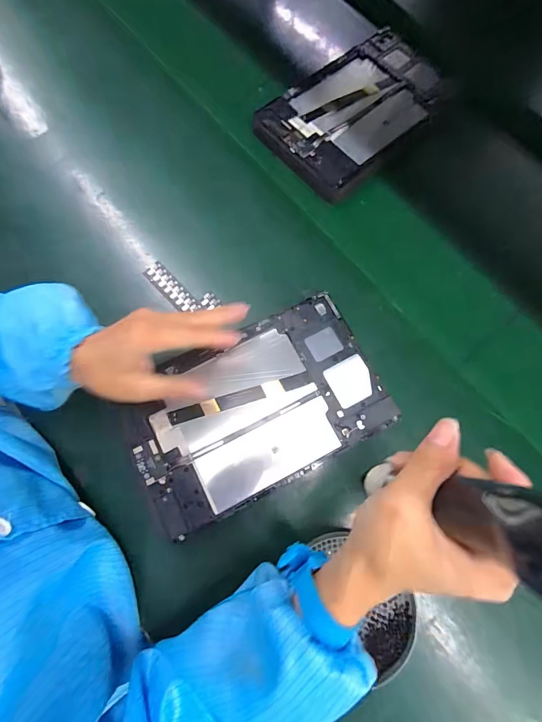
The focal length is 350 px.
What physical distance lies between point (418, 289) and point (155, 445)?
32.0cm

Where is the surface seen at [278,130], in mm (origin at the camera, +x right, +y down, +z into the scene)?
(9, -279, 423)

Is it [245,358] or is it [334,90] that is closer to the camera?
[245,358]

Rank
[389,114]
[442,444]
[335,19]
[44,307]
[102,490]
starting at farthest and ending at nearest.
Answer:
[335,19], [389,114], [102,490], [44,307], [442,444]

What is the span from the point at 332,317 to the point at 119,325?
201 mm

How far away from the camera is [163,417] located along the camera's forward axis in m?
0.335

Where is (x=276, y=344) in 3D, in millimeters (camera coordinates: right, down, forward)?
(5, -17, 350)

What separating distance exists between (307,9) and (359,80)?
1.044ft

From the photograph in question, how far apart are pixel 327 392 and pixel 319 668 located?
20.3cm

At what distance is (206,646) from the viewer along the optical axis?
9.82 inches

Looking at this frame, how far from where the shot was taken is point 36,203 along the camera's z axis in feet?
1.572

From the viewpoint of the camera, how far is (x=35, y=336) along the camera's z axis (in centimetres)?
28.6

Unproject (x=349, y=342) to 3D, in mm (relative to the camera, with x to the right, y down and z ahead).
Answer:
(79, -19, 351)

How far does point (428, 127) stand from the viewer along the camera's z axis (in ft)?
1.397

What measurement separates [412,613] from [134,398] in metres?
0.307

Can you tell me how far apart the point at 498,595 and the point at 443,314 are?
10.60 inches

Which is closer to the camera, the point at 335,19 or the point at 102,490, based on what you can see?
the point at 102,490

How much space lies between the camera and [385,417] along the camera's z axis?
332 millimetres

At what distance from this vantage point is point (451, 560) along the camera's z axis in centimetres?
18.4

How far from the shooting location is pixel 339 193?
16.27 inches

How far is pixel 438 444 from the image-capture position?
200mm

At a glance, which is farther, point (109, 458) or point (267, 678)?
point (109, 458)

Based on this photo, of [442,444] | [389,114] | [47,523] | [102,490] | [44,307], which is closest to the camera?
[442,444]
